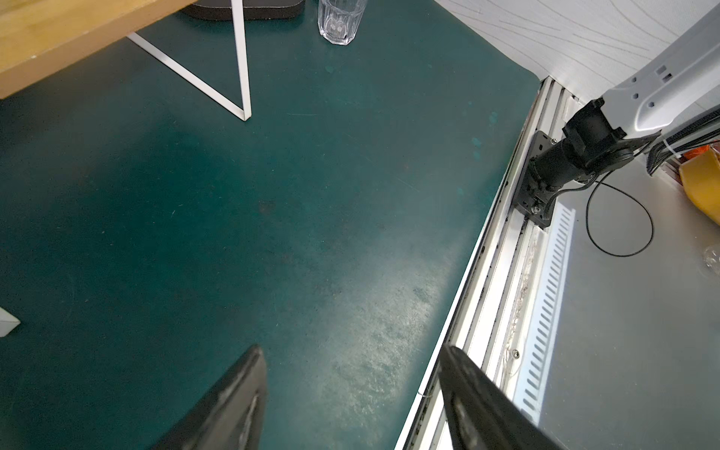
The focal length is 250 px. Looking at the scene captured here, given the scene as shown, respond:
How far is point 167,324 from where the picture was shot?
0.779 ft

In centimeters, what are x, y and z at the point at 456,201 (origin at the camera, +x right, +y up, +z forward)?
(15.6, 2.3, 38.9)

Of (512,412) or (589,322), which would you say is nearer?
(512,412)

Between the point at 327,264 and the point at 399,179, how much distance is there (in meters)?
0.16

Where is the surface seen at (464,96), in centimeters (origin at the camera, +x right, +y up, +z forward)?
(20.9, 21.8, 48.5)

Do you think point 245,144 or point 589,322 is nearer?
point 245,144

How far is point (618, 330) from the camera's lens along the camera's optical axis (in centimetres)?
38.6

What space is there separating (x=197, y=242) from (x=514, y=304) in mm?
405

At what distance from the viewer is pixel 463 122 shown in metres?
0.46

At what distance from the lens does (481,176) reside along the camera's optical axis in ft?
1.39

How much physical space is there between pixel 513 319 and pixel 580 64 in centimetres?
57.7

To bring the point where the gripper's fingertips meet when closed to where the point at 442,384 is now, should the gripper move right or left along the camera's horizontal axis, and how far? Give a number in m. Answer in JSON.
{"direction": "right", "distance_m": 0.033}

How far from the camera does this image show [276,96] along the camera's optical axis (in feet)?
1.19

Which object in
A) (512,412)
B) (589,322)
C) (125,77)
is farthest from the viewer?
(589,322)

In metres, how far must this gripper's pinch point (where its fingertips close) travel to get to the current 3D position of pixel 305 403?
0.20

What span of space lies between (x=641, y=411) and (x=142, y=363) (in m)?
0.61

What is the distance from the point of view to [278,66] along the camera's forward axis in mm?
383

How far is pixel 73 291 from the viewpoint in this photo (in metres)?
0.23

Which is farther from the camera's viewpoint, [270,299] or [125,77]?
[125,77]

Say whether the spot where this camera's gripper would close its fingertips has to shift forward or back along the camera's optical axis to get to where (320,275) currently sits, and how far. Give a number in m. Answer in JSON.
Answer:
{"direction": "forward", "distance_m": 0.197}

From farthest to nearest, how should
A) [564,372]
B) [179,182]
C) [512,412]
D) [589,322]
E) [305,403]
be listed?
[589,322], [564,372], [179,182], [305,403], [512,412]

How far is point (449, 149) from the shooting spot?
423mm

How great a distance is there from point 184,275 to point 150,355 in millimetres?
69

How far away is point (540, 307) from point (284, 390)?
35.3 centimetres

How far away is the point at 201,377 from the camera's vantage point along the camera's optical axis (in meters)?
0.23

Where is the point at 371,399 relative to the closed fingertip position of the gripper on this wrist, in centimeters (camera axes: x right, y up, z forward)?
(1.6, -12.7, 16.7)

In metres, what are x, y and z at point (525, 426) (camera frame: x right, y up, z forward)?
(0.041, -0.047, 0.060)
